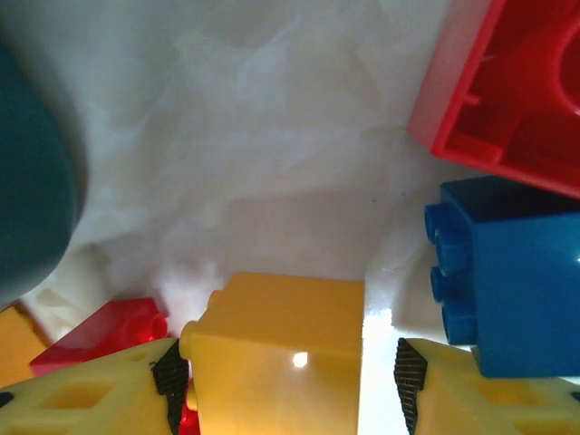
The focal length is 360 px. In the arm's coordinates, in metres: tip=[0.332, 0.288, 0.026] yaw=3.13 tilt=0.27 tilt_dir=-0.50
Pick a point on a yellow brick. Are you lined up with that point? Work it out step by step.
Yellow brick: at (281, 335)
Where the gripper would land: (292, 356)
Gap right in the picture ≈ 0.000 m
Gap up in the picture ≈ 0.016 m
Picture right, in the arm's axes = (cos(yaw), sin(yaw)) = (cos(3.13), sin(3.13)) = (-1.000, 0.012)
Picture up, in the arm's axes = (-sin(yaw), cos(yaw)) = (-0.012, -1.000)
Move = gap right × picture right + gap up × picture up = 0.000 × (-1.000, 0.012) + 0.016 × (-0.012, -1.000) = (0.000, -0.016) m
Goal = tip + move = (0.332, 0.288) + (0.000, -0.016) = (0.332, 0.272) m
Distance to move = √(0.000² + (-0.016)²) = 0.016 m
Lined up (within 0.02 m)? 0.016 < 0.02, so yes
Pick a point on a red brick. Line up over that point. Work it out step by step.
Red brick: at (507, 91)
Where the gripper would land: (292, 356)
Gap right in the picture ≈ 0.034 m
Gap up in the picture ≈ 0.065 m
Picture right, in the arm's axes = (cos(yaw), sin(yaw)) = (cos(3.13), sin(3.13)) = (-1.000, 0.012)
Picture up, in the arm's axes = (-sin(yaw), cos(yaw)) = (-0.012, -1.000)
Move = gap right × picture right + gap up × picture up = 0.034 × (-1.000, 0.012) + 0.065 × (-0.012, -1.000) = (-0.035, -0.065) m
Goal = tip + move = (0.332, 0.288) + (-0.035, -0.065) = (0.297, 0.223) m
Distance to move = √((-0.035)² + (-0.065)²) = 0.074 m
Lined up before the move (within 0.02 m)? 0.074 ≥ 0.02, so no
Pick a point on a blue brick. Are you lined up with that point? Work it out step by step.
Blue brick: at (517, 281)
Where the gripper would land: (292, 356)
Gap right in the picture ≈ 0.043 m
Gap up in the picture ≈ 0.034 m
Picture right, in the arm's axes = (cos(yaw), sin(yaw)) = (cos(3.13), sin(3.13)) = (-1.000, 0.012)
Picture up, in the arm's axes = (-sin(yaw), cos(yaw)) = (-0.012, -1.000)
Move = gap right × picture right + gap up × picture up = 0.043 × (-1.000, 0.012) + 0.034 × (-0.012, -1.000) = (-0.043, -0.033) m
Goal = tip + move = (0.332, 0.288) + (-0.043, -0.033) = (0.289, 0.255) m
Distance to move = √((-0.043)² + (-0.033)²) = 0.054 m
Lined up (within 0.02 m)? 0.054 ≥ 0.02, so no
